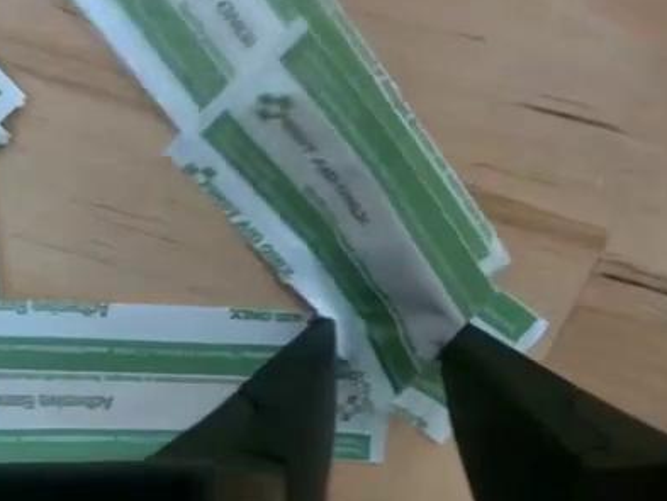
- In terms of depth, which comes first from the camera: the spot at pixel column 287, row 415 or the spot at pixel column 112, row 371? Tell me briefly.
- Going with the spot at pixel column 287, row 415.
- Give me the depth of the spot at pixel column 506, row 476. Roughly is fine. Tell me briefly.
- Depth: 3 inches.
- Would the spot at pixel column 625, row 138 be farther from the viewpoint than the spot at pixel column 160, row 391? (Y/N)
- N
- Give me the direct distance from the spot at pixel column 545, row 455 to the spot at pixel column 160, row 391. Roughly is fine. Tell me briefly.
- Close to 3 inches.
- Which is closest to the camera between the spot at pixel column 494, row 345 and the spot at pixel column 545, row 455? Answer in a sentence.
- The spot at pixel column 545, row 455 is nearer.
- Based on this photo, what's the distance between the spot at pixel column 625, row 138 and the spot at pixel column 112, row 371? Roughly is fine. Tell me briefly.
- ~4 inches
